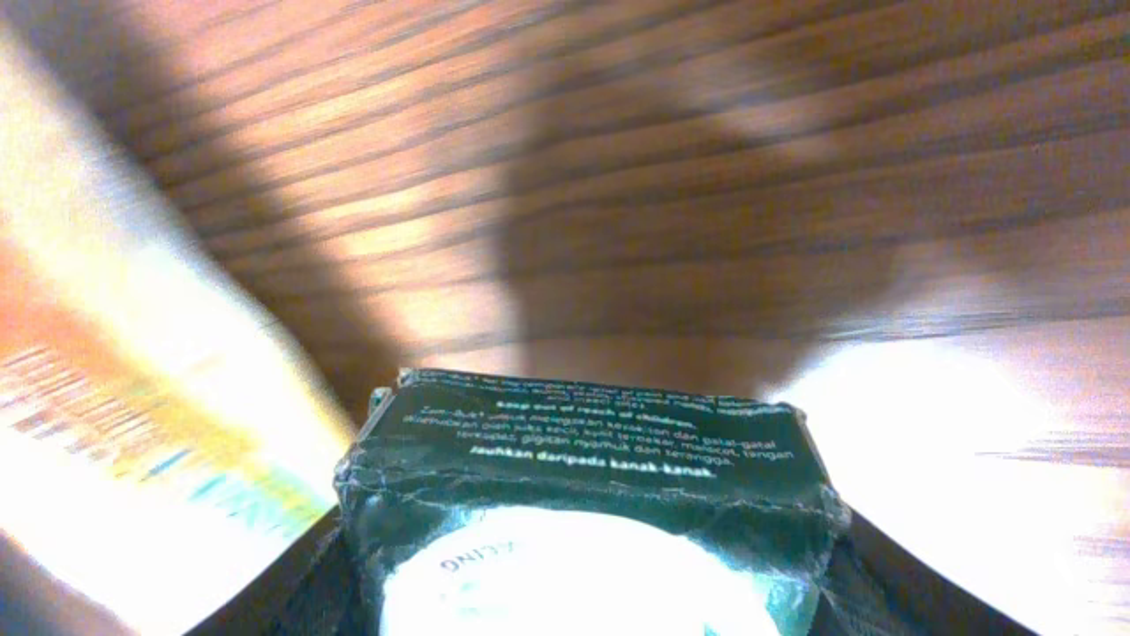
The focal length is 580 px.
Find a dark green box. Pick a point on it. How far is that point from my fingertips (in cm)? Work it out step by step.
Where the fingertips would meet: at (558, 526), depth ≈ 9.5 cm
Dark green box: at (592, 477), depth ≈ 6.4 cm
Ahead = object depth - fingertip depth = 6.4 - 9.5 = -3.1 cm
Right of the fingertips ≈ 0.4 cm
Down from the fingertips ≈ -1.7 cm
Total distance = sqrt(ahead^2 + right^2 + down^2) = sqrt((-3.1)^2 + 0.4^2 + (-1.7)^2) = 3.6 cm
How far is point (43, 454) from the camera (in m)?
0.108
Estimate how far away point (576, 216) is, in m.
0.102
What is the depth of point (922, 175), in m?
0.080
